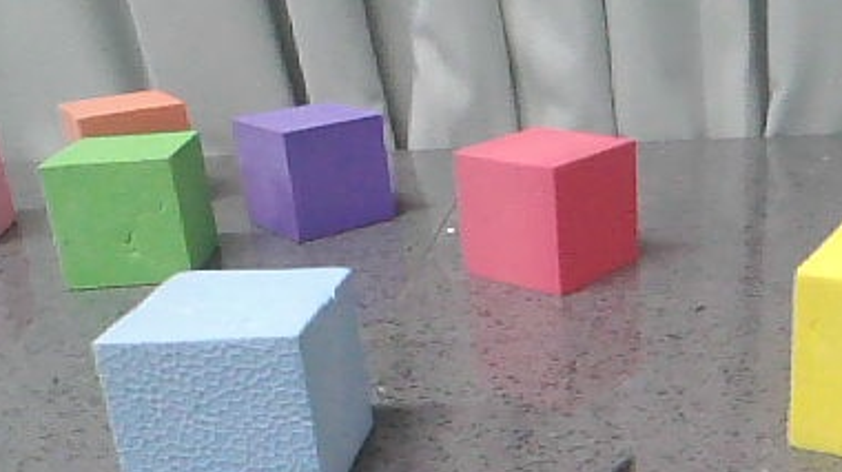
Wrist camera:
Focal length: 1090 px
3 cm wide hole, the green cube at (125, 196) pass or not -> No
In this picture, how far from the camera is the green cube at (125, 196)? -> 51.4 cm
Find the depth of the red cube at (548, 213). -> 47.8 cm
